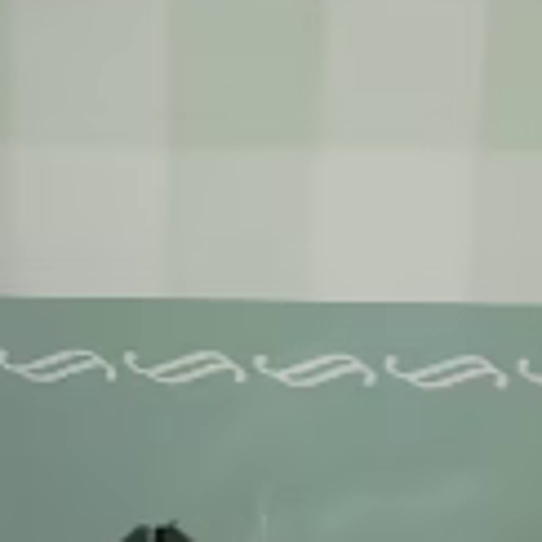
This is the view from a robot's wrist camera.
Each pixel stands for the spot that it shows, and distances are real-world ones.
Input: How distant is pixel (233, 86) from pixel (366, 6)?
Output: approx 4.0 cm
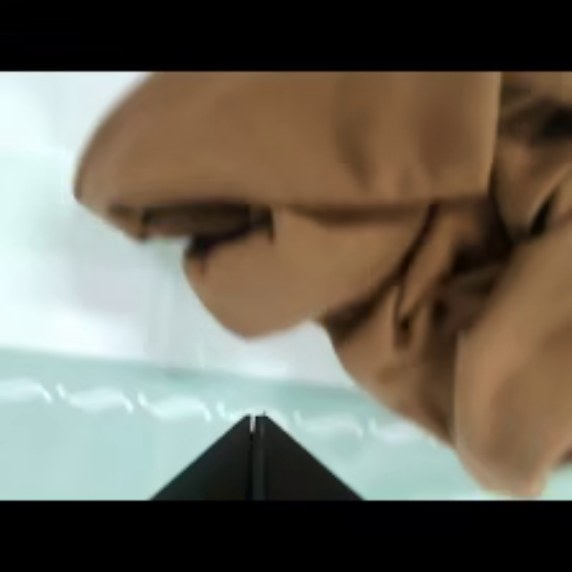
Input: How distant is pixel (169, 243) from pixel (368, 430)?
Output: approx 13.2 cm
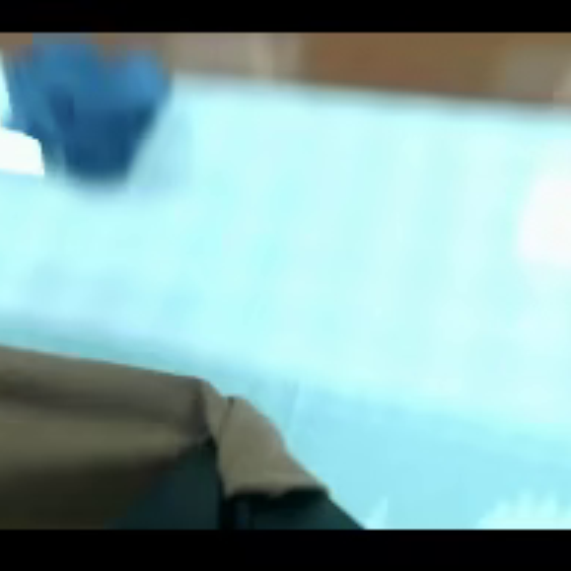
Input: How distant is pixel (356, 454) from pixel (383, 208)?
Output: approx 27.7 cm
